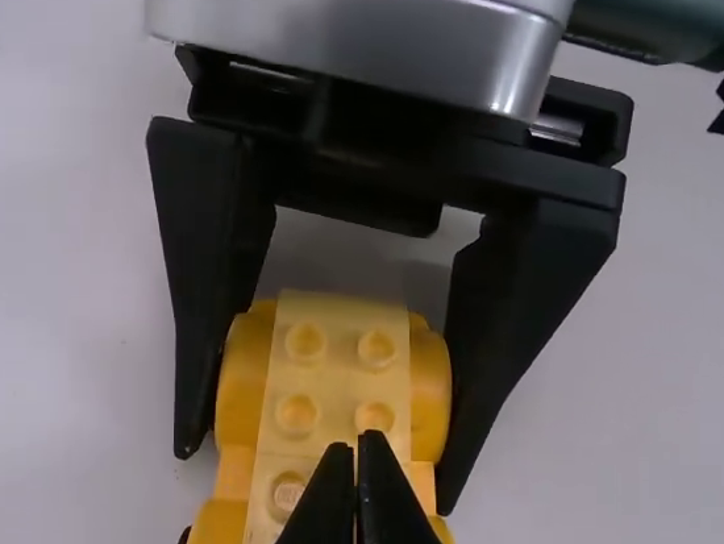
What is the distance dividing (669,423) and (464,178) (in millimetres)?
112

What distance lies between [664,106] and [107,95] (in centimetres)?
25.3

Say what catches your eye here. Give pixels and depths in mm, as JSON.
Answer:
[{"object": "toy car", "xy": [290, 435], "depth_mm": 105}]

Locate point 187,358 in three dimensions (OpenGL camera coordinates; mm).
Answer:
(-40, -20, -117)

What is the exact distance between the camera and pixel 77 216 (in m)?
0.169

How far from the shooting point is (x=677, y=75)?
26.8 centimetres

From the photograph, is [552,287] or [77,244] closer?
[552,287]

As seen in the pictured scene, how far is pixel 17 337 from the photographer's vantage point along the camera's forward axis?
0.471ft

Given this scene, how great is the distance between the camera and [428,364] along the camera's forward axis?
0.118 meters

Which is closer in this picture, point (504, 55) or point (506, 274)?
point (504, 55)

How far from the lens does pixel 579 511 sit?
0.139 metres

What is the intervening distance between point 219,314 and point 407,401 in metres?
0.046

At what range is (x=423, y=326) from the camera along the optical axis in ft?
0.411

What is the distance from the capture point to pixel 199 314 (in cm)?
11.4

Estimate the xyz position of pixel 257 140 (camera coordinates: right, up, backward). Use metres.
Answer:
(-0.022, 0.027, -0.106)

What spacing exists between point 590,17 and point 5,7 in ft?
0.823

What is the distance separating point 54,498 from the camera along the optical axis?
123 millimetres

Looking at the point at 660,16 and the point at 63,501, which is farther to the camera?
the point at 63,501
